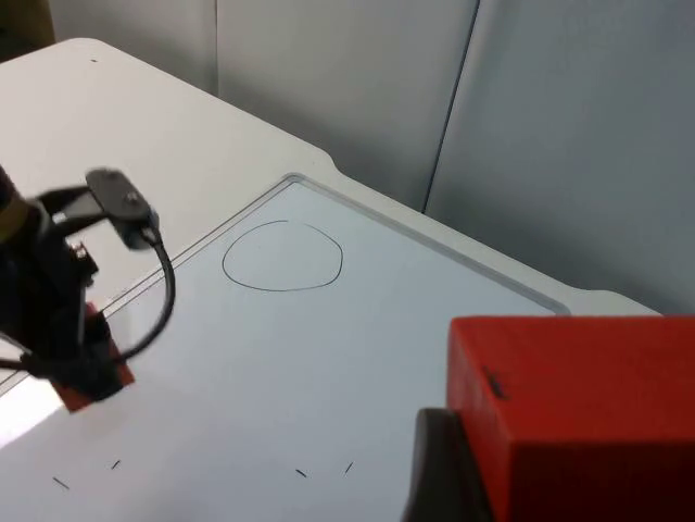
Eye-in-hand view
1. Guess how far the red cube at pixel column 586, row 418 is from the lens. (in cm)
8.3 cm, roughly.
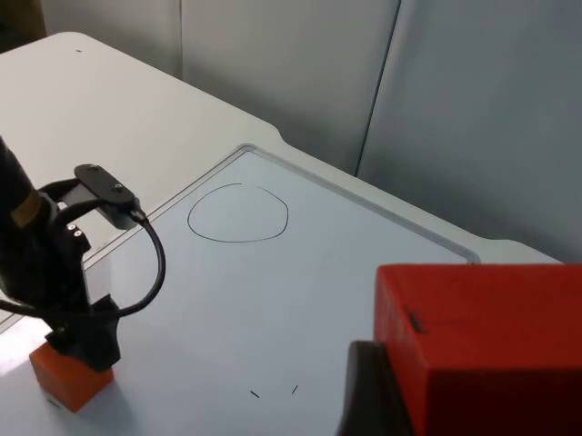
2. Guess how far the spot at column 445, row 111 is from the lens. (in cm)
78.4 cm, roughly.
